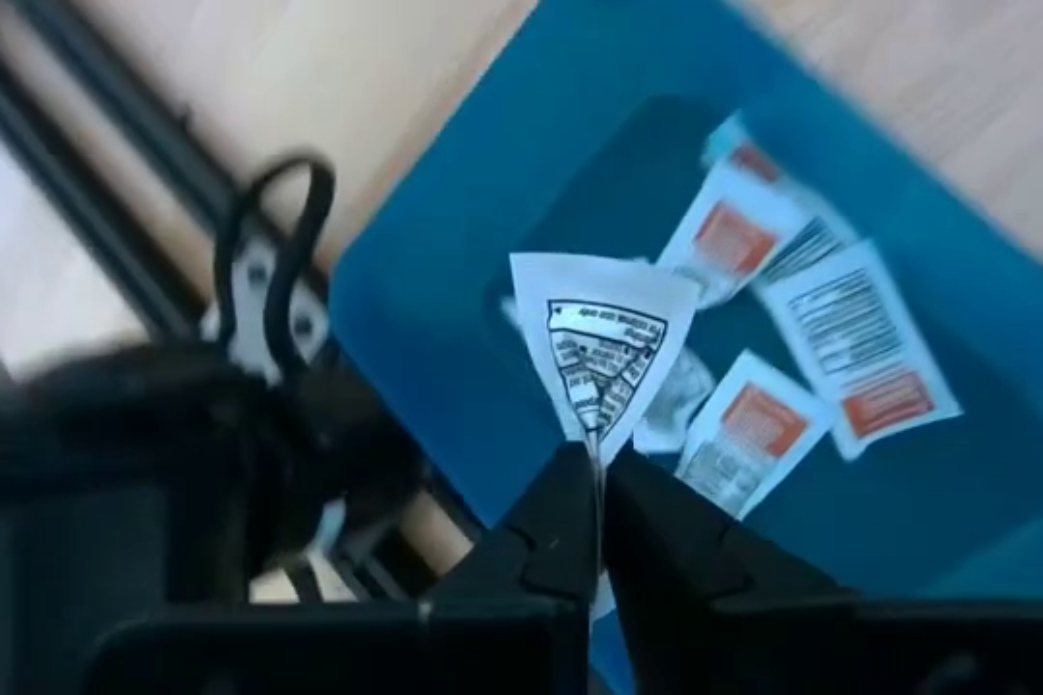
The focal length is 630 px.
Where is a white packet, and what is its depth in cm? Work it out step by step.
Pixel: (837, 307)
Endpoints: (815, 264), (900, 431)
Apparent span = √((900 - 815)² + (431 - 264)²) = 187 px
Actual span ≈ 5.2 cm
Depth = focal length × actual span / apparent span = 630 × 5.2 / 187 = 17.5 cm
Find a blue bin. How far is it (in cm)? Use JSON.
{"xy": [982, 508], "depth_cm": 16.9}
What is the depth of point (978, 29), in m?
0.17
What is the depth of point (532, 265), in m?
0.10
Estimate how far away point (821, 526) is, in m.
0.18
